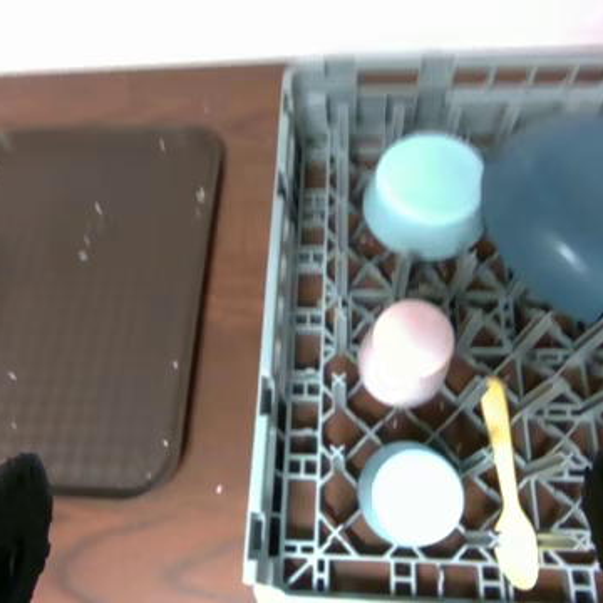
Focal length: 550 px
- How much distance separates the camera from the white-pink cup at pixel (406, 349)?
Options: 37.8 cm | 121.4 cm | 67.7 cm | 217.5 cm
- 37.8 cm
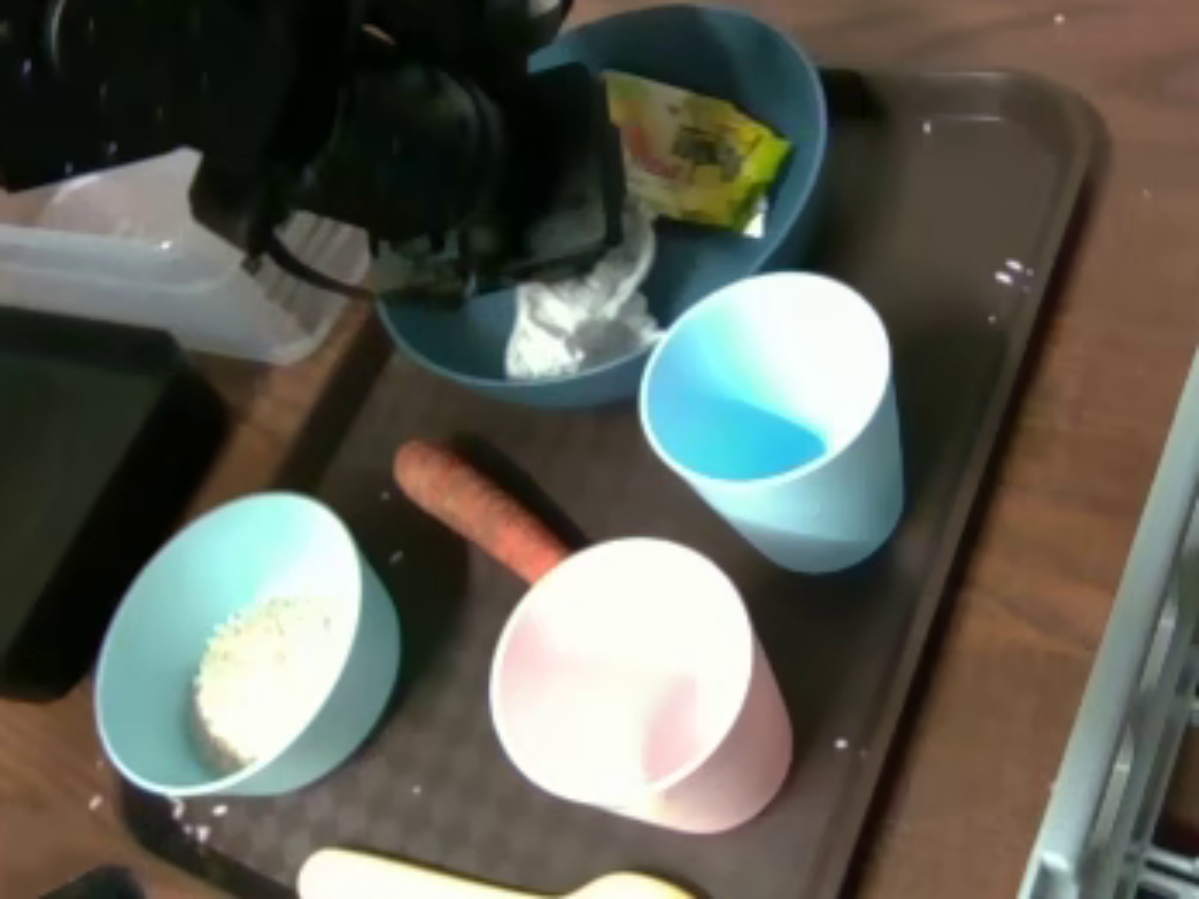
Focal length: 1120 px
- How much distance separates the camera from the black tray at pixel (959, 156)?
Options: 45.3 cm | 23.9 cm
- 45.3 cm
